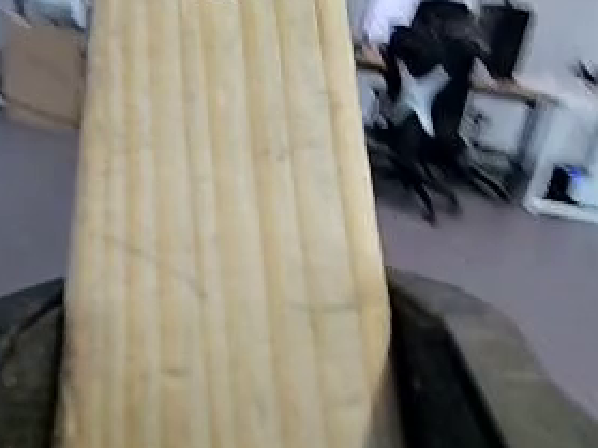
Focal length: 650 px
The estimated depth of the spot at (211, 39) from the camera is 9.1 cm.
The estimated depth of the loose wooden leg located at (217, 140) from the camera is 8.6 cm.
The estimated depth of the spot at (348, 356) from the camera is 7.8 cm.
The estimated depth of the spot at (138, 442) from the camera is 7.2 cm.
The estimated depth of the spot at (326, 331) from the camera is 7.9 cm.
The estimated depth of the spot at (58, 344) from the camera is 7.8 cm.
